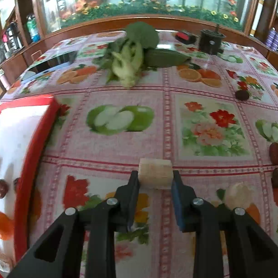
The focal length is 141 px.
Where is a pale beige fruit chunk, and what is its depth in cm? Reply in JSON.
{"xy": [155, 172], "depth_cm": 10.6}
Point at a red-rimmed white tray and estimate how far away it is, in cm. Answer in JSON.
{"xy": [49, 122], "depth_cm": 14.0}
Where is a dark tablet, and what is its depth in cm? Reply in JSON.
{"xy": [54, 62], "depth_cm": 25.1}
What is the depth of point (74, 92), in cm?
19.4
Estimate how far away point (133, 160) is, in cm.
13.8
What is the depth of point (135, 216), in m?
0.109
